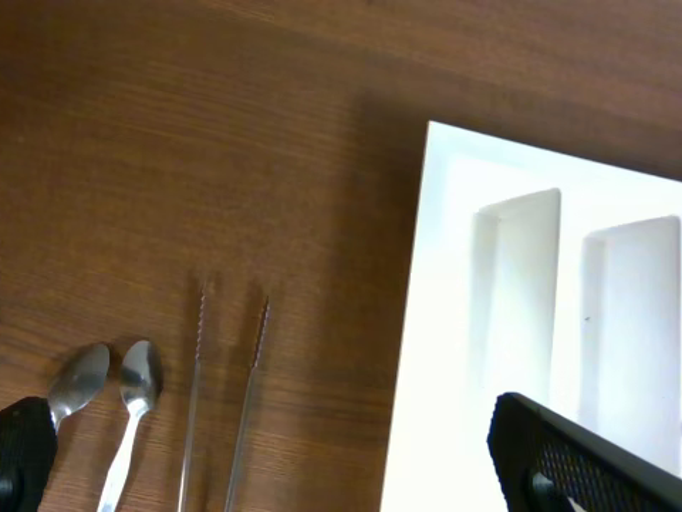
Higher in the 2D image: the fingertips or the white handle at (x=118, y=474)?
the fingertips

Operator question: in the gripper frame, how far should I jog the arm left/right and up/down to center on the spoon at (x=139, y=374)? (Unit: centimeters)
left 8.1cm, down 11.3cm

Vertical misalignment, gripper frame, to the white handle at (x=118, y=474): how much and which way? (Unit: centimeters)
down 15.9cm

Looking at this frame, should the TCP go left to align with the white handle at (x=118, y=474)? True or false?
true

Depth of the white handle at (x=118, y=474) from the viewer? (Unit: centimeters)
26.7cm

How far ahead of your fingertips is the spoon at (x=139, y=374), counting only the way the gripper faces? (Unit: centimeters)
14.6cm

